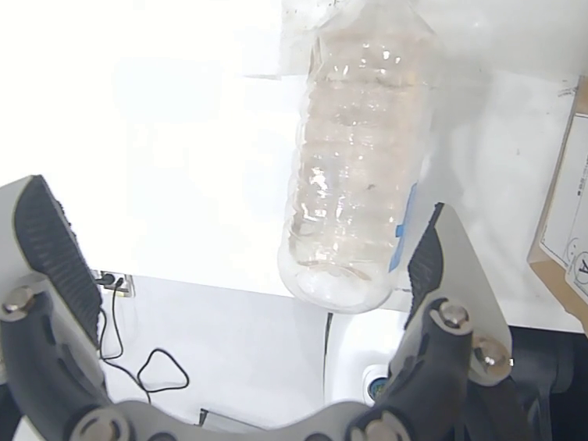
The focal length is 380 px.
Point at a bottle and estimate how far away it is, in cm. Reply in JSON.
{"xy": [373, 60], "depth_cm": 15.4}
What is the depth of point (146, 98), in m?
0.25
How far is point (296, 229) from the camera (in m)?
0.20
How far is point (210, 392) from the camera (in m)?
1.16
